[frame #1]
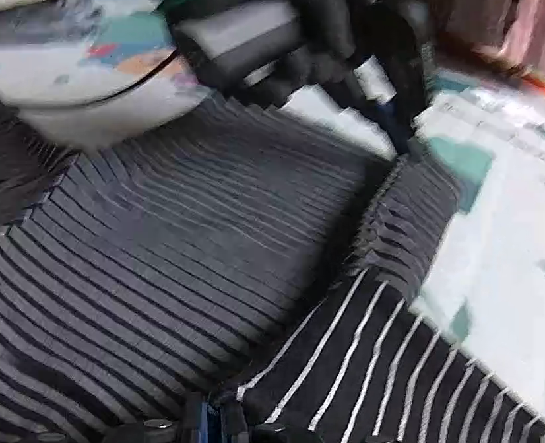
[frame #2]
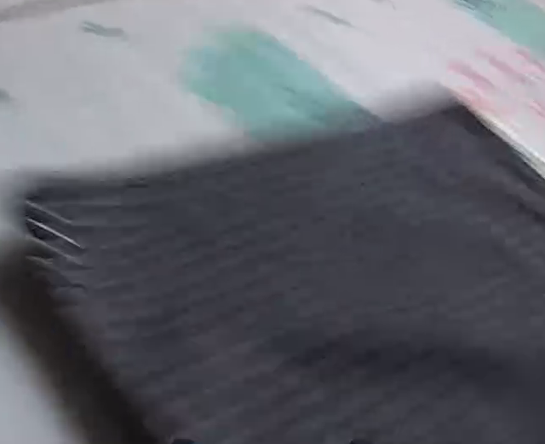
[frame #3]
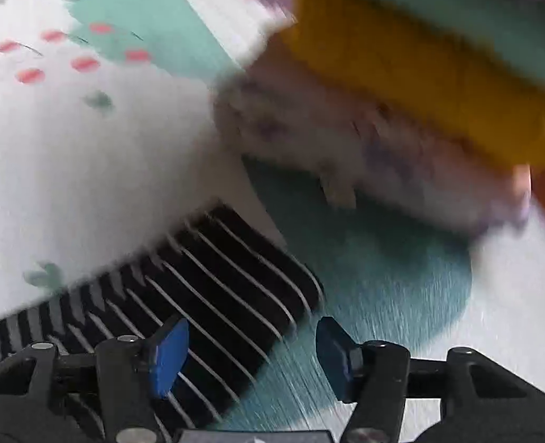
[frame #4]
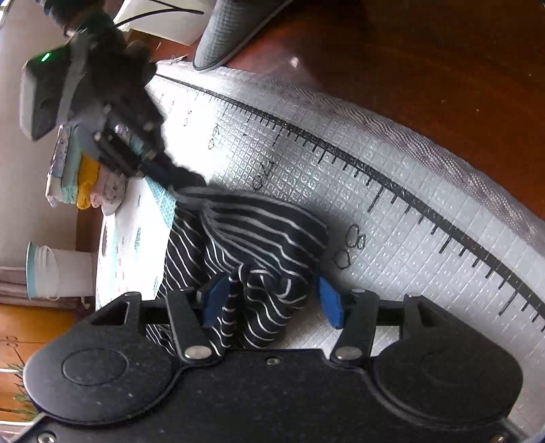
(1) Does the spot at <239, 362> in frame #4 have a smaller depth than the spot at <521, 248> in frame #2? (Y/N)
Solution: Y
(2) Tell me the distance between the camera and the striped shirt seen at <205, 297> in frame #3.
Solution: about 207 mm
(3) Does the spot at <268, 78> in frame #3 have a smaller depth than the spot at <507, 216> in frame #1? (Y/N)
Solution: Y
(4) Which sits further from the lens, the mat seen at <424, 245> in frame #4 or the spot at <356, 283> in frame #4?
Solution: the spot at <356, 283> in frame #4
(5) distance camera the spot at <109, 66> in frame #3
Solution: about 323 mm
